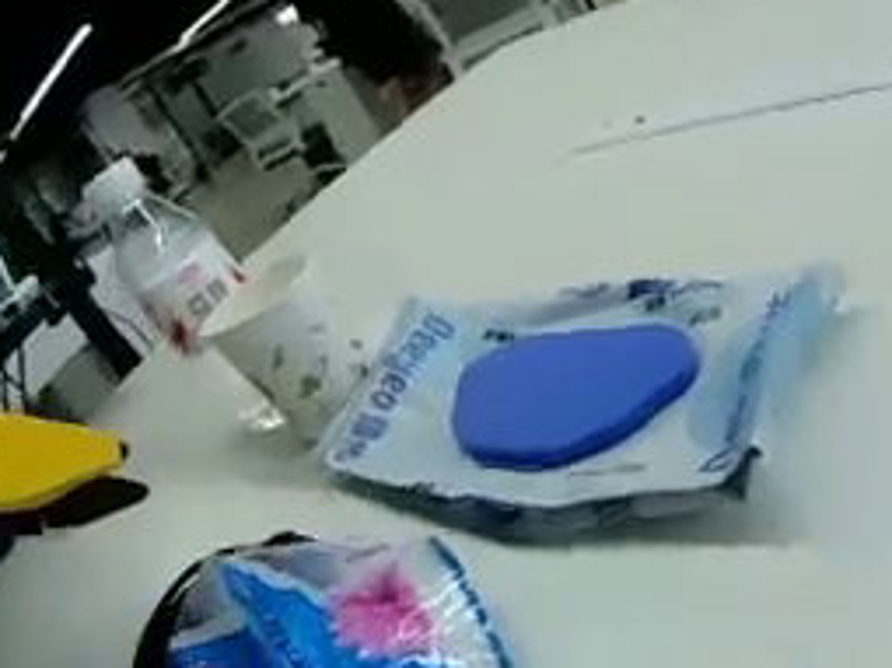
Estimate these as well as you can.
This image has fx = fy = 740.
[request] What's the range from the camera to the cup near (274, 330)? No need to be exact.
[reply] 33 cm
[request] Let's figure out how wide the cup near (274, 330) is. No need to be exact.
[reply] 5 cm
